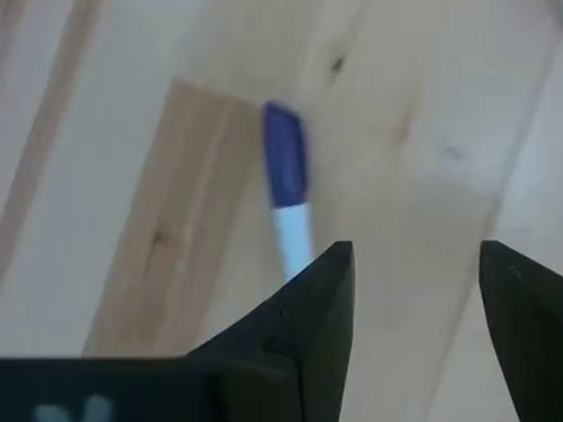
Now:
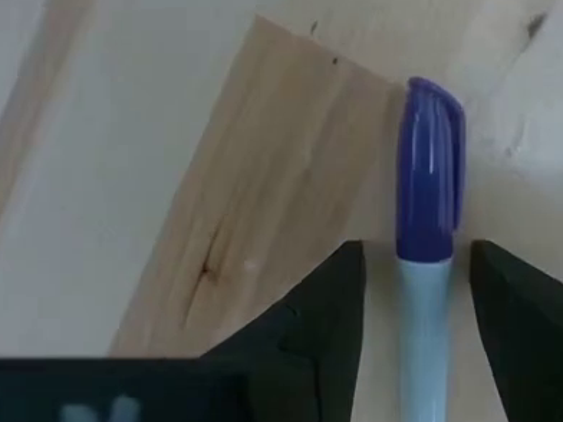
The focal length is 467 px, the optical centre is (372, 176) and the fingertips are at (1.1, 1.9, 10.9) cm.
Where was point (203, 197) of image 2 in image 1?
[152, 194]
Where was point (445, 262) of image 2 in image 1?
[300, 207]
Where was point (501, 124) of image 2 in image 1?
[326, 129]
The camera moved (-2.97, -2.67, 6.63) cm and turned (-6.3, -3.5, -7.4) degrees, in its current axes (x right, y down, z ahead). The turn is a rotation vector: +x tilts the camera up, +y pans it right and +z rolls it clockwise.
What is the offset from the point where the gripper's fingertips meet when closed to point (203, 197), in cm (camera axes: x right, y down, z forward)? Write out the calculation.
In image 1: (152, 194)
Lens distortion: small
Without the rotation = (152, 194) rotated by (6.3, 3.5, 7.4) degrees = (188, 117)
Shift in y = 117 - 197 = -80 px
Pixels from centre = 117 - 176 = -59 px
Depth = (focal length * move down - pixels from centre * move ahead) / shift = (467 * (-2.67) - (-59) * 6.63) / (-80) = (-1246.89 - (-391.17)) / (-80) = -855.72 / (-80) = 10.7 cm
Right of the camera = (x - centre x) * depth / focal length = (203 - 372) * 10.7 / 467 = -3.9 cm
Down from the camera = (y - centre y) * depth / focal length = (197 - 176) * 10.7 / 467 = 0.5 cm
Offset = (right, down, depth) - fingertips = (-3.9, 0.5, 10.7) - (1.1, 1.9, 10.9) = (-5.0, -1.4, -0.2) cm
Would the fingertips close on that exact spot? maybe
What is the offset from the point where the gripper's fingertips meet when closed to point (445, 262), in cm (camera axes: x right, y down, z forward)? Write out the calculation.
In image 1: (300, 207)
Lens distortion: small
Without the rotation = (300, 207) rotated by (6.3, 3.5, 7.4) degrees = (329, 148)
Shift in x = 329 - 445 = -116 px
Pixels from centre = 329 - 372 = -43 px
Depth = (focal length * move right - pixels from centre * move ahead) / shift = (467 * (-2.97) - (-43) * 6.63) / (-116) = (-1386.99 - (-285.09)) / (-116) = -1101.9 / (-116) = 9.5 cm
Right of the camera = (x - centre x) * depth / focal length = (445 - 372) * 9.5 / 467 = 1.5 cm
Down from the camera = (y - centre y) * depth / focal length = (262 - 176) * 9.5 / 467 = 1.7 cm
Offset = (right, down, depth) - fingertips = (1.5, 1.7, 9.5) - (1.1, 1.9, 10.9) = (0.4, -0.2, -1.4) cm
Would the fingertips close on that exact spot? yes
